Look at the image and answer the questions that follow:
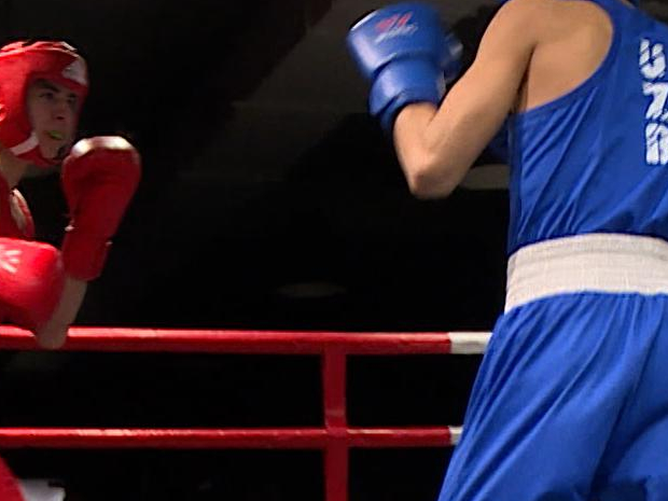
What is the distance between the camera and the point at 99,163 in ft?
7.75

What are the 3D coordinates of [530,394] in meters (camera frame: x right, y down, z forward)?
(0.20, 0.14, 1.72)

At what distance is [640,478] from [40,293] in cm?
77

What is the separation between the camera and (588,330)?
5.71ft

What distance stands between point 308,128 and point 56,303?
5.31 metres

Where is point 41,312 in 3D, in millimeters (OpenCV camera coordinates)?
(-376, 81, 2102)

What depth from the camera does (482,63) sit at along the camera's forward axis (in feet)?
6.02

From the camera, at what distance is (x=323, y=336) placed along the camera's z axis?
2.99 meters

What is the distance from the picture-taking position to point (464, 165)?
70.6 inches

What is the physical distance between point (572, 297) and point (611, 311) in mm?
42

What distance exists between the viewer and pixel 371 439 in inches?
115

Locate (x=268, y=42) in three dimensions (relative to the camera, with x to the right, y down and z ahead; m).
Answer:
(-0.25, -0.81, 6.42)

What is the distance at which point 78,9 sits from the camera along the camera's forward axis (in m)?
6.87

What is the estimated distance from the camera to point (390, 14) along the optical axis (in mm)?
1977

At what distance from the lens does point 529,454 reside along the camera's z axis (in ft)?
5.54
